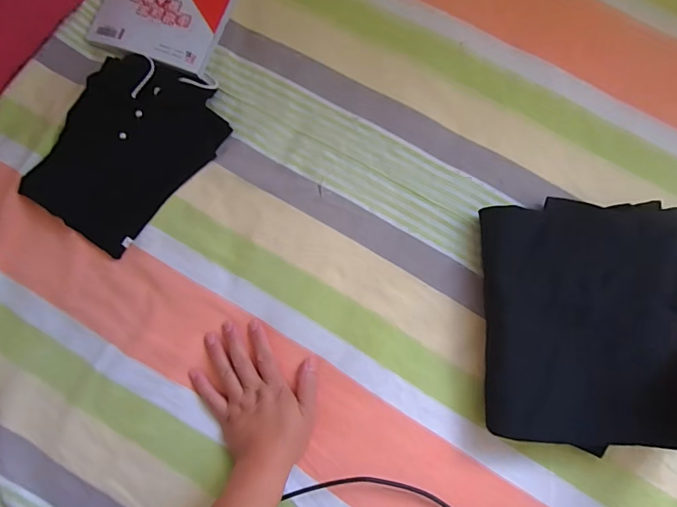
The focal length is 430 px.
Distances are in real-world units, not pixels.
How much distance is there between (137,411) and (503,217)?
0.478m

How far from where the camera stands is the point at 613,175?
52.6 cm

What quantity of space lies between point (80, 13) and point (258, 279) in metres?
0.442

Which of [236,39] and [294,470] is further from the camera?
[236,39]

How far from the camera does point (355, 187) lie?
20.97 inches

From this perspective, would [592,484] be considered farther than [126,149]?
No

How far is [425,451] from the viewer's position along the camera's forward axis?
487 mm

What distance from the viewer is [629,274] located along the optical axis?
458 mm

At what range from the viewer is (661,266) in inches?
17.81

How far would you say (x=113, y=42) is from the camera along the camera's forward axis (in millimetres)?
563

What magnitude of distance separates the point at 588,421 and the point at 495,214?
0.237m

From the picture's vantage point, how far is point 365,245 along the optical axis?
1.712 feet

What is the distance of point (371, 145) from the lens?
543 mm

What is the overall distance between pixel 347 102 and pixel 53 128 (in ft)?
1.270

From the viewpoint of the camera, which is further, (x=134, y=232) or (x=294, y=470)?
(x=134, y=232)

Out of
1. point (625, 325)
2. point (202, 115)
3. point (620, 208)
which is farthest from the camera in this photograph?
point (202, 115)

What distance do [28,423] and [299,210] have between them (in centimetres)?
40.3

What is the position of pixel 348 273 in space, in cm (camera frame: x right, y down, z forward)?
(1.2, 2.4, 51.7)

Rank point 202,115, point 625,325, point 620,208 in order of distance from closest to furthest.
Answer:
point 625,325 < point 620,208 < point 202,115

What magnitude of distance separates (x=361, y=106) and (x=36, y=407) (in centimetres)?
53.6

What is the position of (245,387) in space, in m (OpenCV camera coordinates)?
(-0.106, 0.153, 0.485)

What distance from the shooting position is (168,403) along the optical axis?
0.488 meters

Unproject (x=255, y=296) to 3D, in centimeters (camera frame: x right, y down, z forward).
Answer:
(-10.2, 5.2, 51.9)
